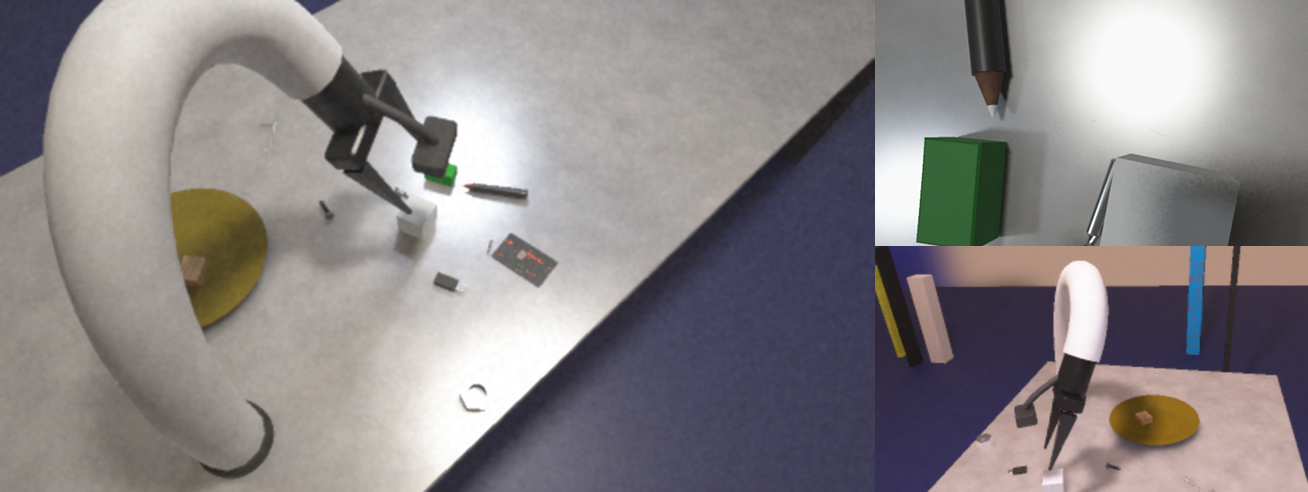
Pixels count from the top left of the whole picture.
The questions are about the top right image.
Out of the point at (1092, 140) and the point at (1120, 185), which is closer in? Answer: the point at (1120, 185)
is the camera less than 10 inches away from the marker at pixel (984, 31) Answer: yes
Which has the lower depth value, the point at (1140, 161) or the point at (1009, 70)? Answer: the point at (1140, 161)
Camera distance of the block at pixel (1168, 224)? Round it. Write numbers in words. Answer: six inches
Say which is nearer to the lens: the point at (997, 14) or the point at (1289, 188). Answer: the point at (1289, 188)
